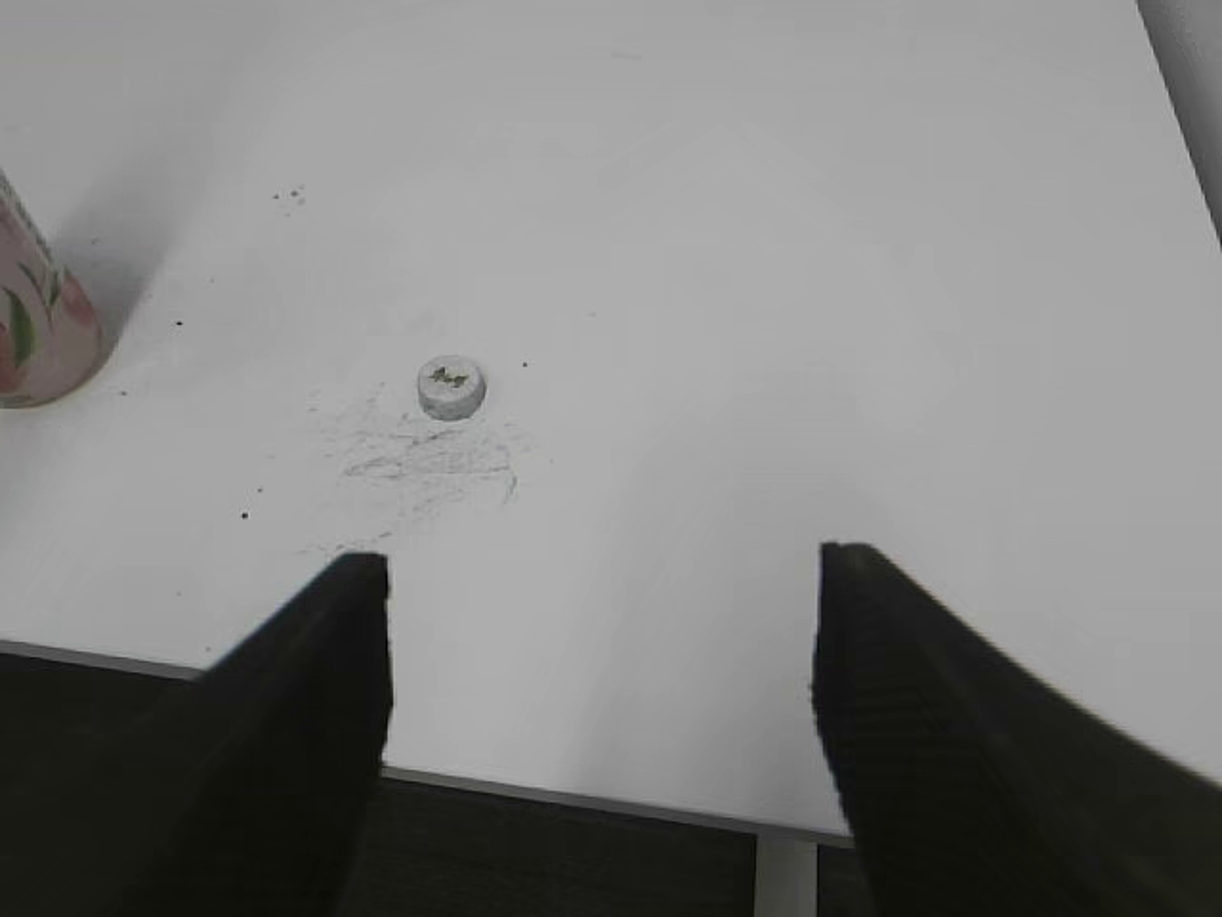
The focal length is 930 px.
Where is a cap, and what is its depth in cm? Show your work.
Location: (449, 384)
Opposite edges: (417, 388), (485, 388)
Size in pixels = 485 - 417 = 68 px
Physical size: about 3.0 cm
Depth = focal length * physical size / size in pixels = 930 * 3.0 / 68 = 41.0 cm
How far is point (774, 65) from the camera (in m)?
0.580
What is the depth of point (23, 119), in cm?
53.5
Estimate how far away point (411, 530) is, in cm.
39.0
